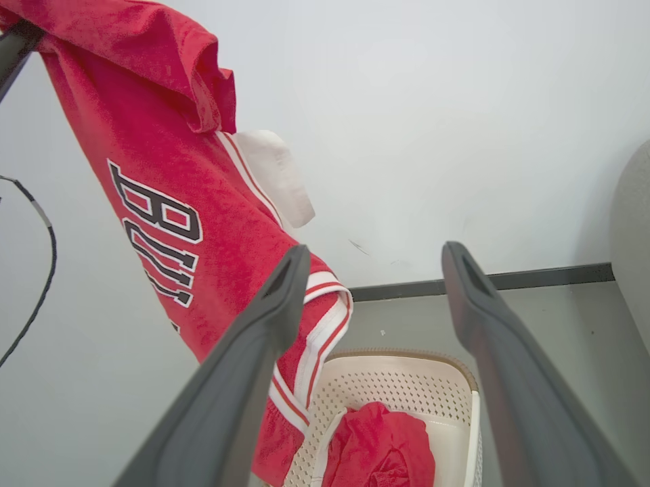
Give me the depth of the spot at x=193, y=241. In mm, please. 207 millimeters
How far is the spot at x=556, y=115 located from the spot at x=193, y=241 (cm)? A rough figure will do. 54 centimeters
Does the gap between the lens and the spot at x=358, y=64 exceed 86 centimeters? No
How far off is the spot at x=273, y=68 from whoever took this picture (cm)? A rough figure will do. 61 centimeters
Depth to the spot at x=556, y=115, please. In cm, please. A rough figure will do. 47 centimeters
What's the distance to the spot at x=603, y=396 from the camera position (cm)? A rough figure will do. 46 centimeters
